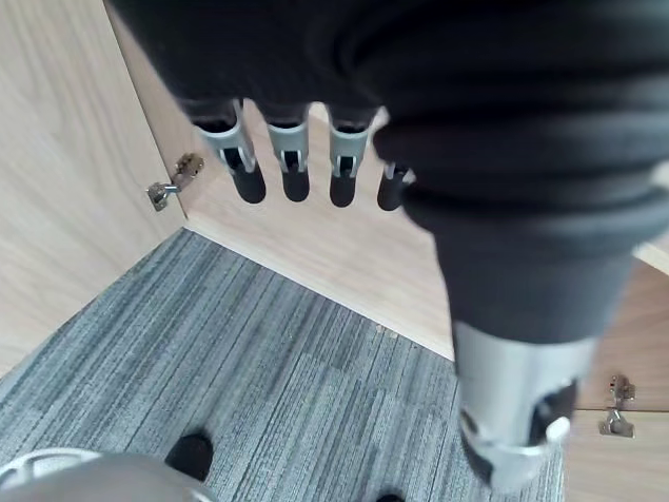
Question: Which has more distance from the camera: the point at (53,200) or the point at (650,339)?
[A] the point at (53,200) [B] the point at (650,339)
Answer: B

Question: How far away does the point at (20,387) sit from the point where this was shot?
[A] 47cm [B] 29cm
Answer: A

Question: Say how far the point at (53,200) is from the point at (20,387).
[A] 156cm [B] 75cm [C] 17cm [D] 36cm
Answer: D

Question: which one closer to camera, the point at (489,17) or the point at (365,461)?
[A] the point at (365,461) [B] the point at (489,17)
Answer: B

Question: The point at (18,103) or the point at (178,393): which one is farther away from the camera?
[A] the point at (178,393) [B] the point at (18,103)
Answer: A

